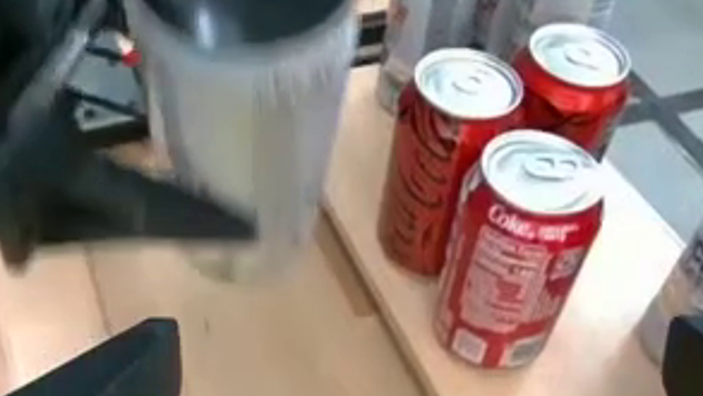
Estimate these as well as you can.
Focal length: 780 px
Operator: I'd like the distance from the camera to point (397, 320).
A: 438 mm
B: 127 mm
C: 236 mm
D: 68 mm
Robot: A: 438 mm
Operator: Find the distance between point (22, 13) and the camera.
A: 234 mm
B: 455 mm
C: 1712 mm
D: 882 mm
Robot: A: 234 mm
Operator: From the camera, how far is point (471, 224)?
A: 557 mm
B: 355 mm
Robot: B: 355 mm
Operator: If I'm looking through this camera, how far away is point (413, 195)?
A: 824 mm
B: 414 mm
Robot: B: 414 mm
Operator: Looking at this photo, what's the depth of point (385, 375)?
A: 1008 mm
B: 461 mm
Robot: B: 461 mm
Operator: What's the distance between point (368, 282) and point (22, 13)?
A: 480 mm
B: 158 mm
C: 275 mm
Robot: C: 275 mm
Operator: So how far is point (413, 195) from point (397, 320)?
A: 53 mm
B: 74 mm
Robot: B: 74 mm
Operator: Please tell me the depth of point (325, 385) as seen from the camera.
A: 453 mm
B: 239 mm
Robot: A: 453 mm
